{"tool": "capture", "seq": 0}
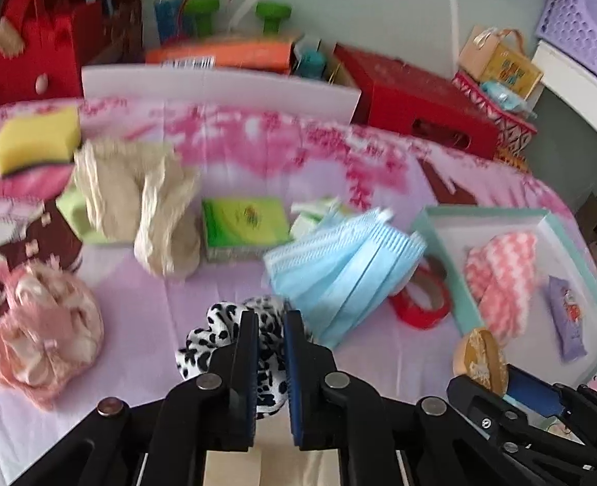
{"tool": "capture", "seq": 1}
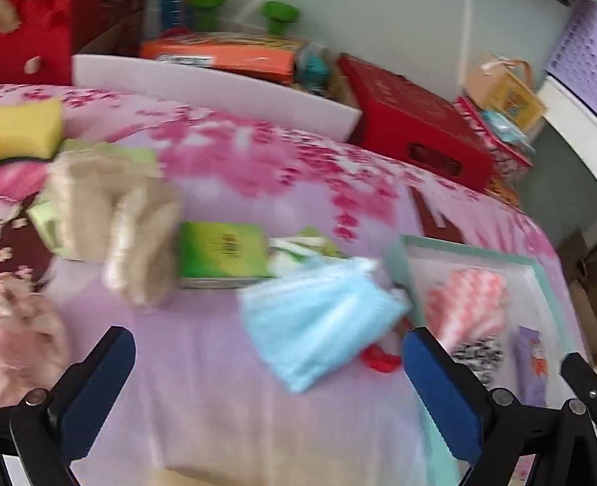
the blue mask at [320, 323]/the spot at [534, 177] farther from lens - The spot at [534, 177]
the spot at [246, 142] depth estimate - 33.4cm
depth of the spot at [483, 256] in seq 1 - 34.3cm
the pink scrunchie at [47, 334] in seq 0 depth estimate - 12.0cm
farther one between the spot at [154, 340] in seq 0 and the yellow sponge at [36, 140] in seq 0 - The yellow sponge at [36, 140] in seq 0
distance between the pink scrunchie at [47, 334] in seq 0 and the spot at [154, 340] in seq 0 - 6.7cm
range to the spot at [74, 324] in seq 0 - 14.1cm
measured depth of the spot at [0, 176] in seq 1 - 18.5cm
